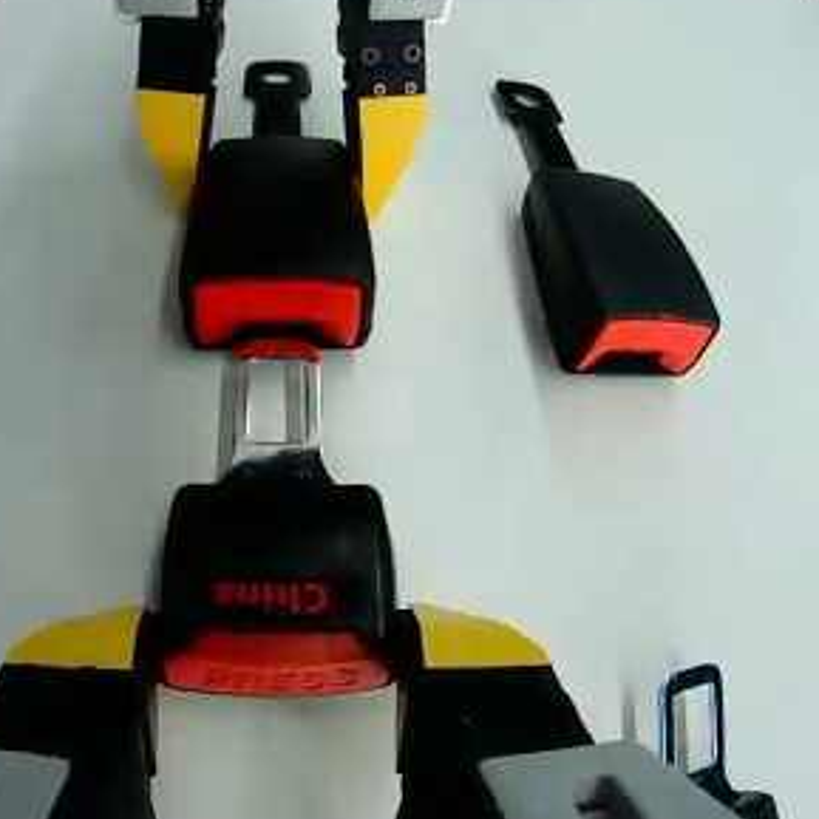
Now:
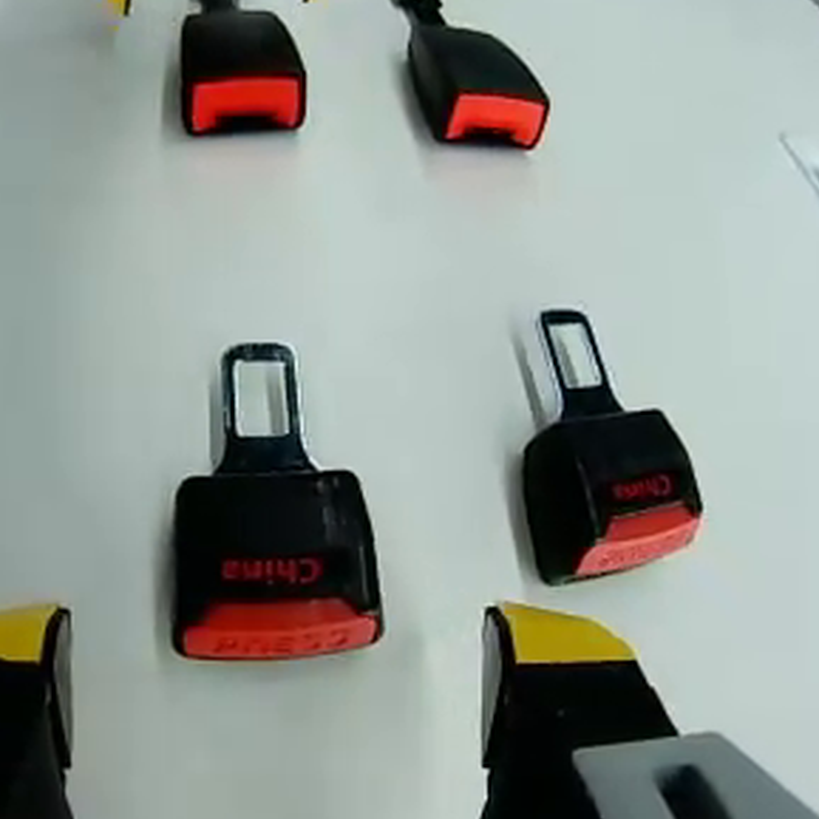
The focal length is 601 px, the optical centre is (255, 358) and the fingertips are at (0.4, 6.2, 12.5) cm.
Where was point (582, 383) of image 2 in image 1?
[695, 766]
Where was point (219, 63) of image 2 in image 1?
[258, 251]
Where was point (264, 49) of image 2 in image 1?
[322, 225]
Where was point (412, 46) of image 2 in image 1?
[532, 203]
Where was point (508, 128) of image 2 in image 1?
[658, 353]
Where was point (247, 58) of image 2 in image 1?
[298, 241]
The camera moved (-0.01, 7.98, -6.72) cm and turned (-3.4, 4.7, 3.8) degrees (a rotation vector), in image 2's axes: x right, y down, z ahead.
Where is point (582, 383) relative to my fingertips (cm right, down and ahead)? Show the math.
Match in image 1: (695, 766)
Lens distortion: too large to triangulate
Estimated depth: about 18.4 cm
Right of the camera: about 11.2 cm
Down from the camera: about 0.9 cm
From the fingertips = (right, down, depth) - fingertips = (11.2, 0.9, 18.4) - (0.4, 6.2, 12.5) = (10.8, -5.3, 5.9) cm
Between the fingers? no
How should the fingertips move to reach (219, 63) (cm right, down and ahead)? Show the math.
Match in image 1: (258, 251)
Lens distortion: too large to triangulate
Estimated depth: about 21.9 cm
Right of the camera: about -1.4 cm
Down from the camera: about -11.7 cm
From the fingertips = (right, down, depth) - fingertips = (-1.4, -11.7, 21.9) - (0.4, 6.2, 12.5) = (-1.8, -17.9, 9.4) cm
Between the fingers? no
